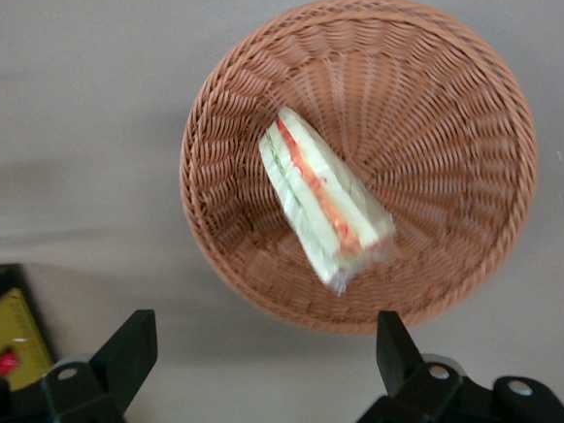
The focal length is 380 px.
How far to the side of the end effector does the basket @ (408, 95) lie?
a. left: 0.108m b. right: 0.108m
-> b. right: 0.108m
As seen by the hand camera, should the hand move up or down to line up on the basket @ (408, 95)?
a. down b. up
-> b. up
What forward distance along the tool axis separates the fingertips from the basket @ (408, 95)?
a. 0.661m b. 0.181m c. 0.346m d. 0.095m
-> b. 0.181m
